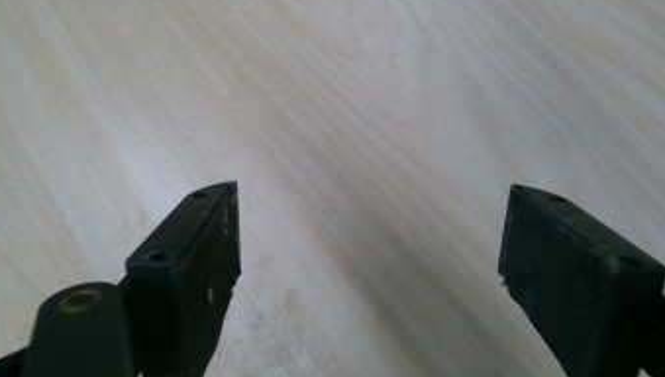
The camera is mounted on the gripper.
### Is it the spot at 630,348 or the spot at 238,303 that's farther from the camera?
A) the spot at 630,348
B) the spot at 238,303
B

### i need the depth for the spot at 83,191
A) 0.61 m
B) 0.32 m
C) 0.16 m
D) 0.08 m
C

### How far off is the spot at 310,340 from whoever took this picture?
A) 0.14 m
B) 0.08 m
A

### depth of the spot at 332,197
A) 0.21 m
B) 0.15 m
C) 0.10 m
B

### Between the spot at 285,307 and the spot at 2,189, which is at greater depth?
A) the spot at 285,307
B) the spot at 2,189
B

